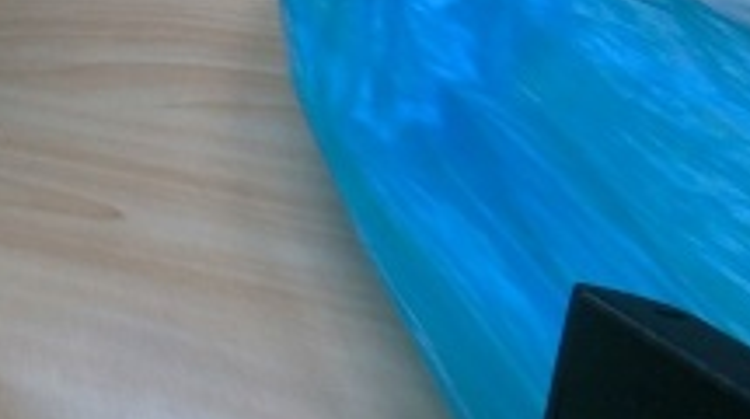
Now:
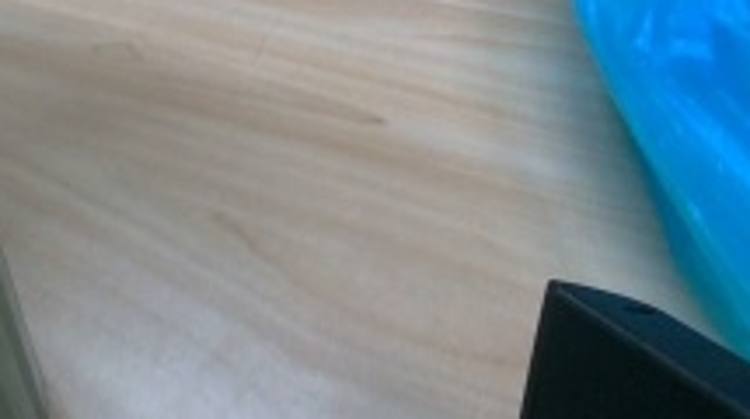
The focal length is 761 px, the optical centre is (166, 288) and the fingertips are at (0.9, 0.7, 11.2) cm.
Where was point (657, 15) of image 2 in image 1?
[379, 80]
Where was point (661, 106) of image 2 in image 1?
[383, 190]
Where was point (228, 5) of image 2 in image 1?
out of view
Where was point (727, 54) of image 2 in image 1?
[454, 117]
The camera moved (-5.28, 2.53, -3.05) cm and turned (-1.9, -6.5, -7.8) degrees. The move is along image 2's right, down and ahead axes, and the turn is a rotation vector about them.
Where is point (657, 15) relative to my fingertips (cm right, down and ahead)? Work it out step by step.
Same point in image 1: (379, 80)
Lens distortion: small
Corrected for the turn = (379, 80) rotated by (1.9, 6.5, 7.8) degrees = (508, 82)
Parallax in x = 508 − 657 = -149 px
Pixels from centre = 508 − 166 = 342 px
Depth = (focal length × move right − pixels from centre × move ahead) ÷ parallax = (761 × (-5.28) − 342 × (-3.05)) ÷ (-149) = (-4018.08 − (-1043.1)) ÷ (-149) = -2974.98 ÷ (-149) = 20.0 cm
Right of the camera ≈ 13.1 cm
Down from the camera ≈ -7.3 cm
From the fingertips = (right, down, depth) − fingertips = (13.1, -7.3, 20.0) − (0.9, 0.7, 11.2) = (12.2, -8.0, 8.8) cm
If I closed now, would that point be between the fingertips? no
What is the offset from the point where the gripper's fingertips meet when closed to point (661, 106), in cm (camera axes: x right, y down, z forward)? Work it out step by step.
Same point in image 1: (383, 190)
Lens distortion: small
Corrected for the turn = (383, 190) rotated by (1.9, 6.5, 7.8) degrees = (495, 198)
Parallax in x = 495 − 661 = -166 px
Pixels from centre = 495 − 166 = 329 px
Depth = (focal length × move right − pixels from centre × move ahead) ÷ parallax = (761 × (-5.28) − 329 × (-3.05)) ÷ (-166) = (-4018.08 − (-1003.45)) ÷ (-166) = -3014.63 ÷ (-166) = 18.2 cm
Right of the camera ≈ 12.0 cm
Down from the camera ≈ -4.4 cm
From the fingertips = (right, down, depth) − fingertips = (12.0, -4.4, 18.2) − (0.9, 0.7, 11.2) = (11.1, -5.1, 7.0) cm
If I closed now, would that point be between the fingertips? no
